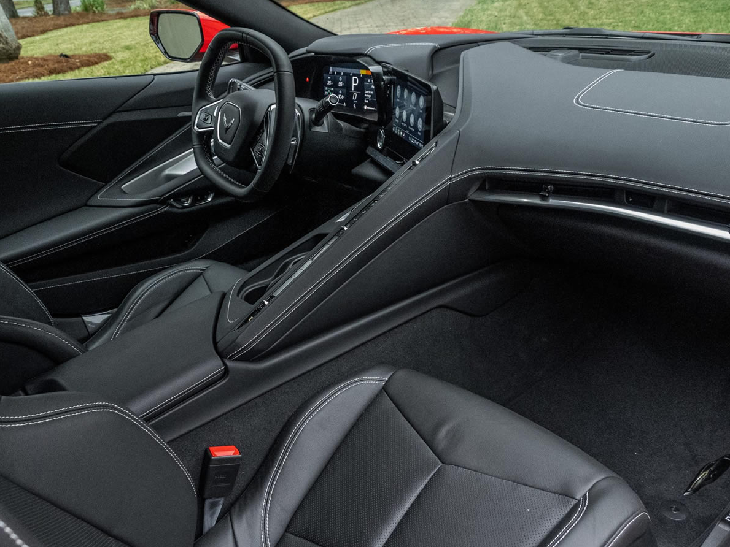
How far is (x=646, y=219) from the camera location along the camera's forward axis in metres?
1.34

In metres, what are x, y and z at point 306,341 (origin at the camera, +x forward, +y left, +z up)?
(1.55, 0.13, -0.15)

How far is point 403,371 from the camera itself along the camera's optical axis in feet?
4.56

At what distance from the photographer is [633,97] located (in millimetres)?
1442

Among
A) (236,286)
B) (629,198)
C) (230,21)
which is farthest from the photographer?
(230,21)

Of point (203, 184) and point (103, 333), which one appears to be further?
point (203, 184)

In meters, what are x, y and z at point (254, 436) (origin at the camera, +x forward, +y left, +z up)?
(1.45, 0.23, -0.34)

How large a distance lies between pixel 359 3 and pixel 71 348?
138cm

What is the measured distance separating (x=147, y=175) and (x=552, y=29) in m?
1.48

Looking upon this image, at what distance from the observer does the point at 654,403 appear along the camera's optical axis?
6.17 feet

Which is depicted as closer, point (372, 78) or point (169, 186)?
point (372, 78)

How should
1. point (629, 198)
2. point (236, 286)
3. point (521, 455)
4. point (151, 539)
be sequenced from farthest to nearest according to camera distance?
point (236, 286) > point (629, 198) > point (521, 455) > point (151, 539)

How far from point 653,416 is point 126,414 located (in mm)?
1505

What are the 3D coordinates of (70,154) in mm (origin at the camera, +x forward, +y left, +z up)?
(2413, 1037, 420)

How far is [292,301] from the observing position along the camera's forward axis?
1.51 m

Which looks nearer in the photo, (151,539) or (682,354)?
(151,539)

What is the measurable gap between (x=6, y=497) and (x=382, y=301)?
1105 millimetres

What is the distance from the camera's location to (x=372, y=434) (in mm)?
1276

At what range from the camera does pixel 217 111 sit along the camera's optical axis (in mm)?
1896

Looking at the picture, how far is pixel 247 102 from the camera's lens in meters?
1.82

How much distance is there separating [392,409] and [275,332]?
1.08 feet

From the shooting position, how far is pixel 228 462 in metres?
1.29

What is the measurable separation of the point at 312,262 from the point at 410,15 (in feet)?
3.12
